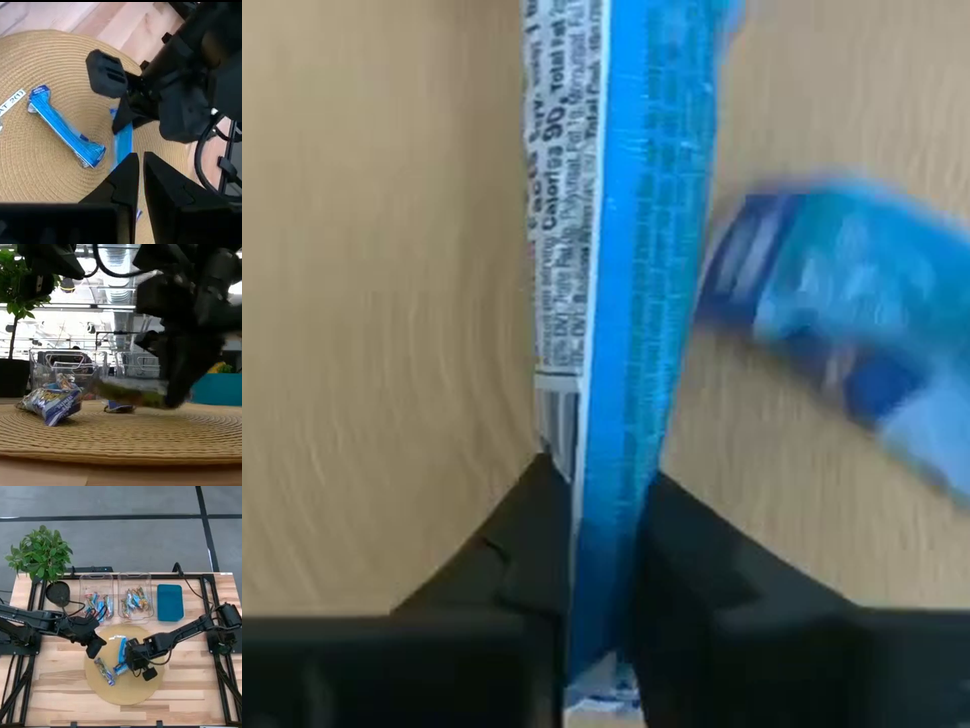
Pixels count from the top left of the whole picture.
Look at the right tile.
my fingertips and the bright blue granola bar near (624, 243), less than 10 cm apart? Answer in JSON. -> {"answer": true}
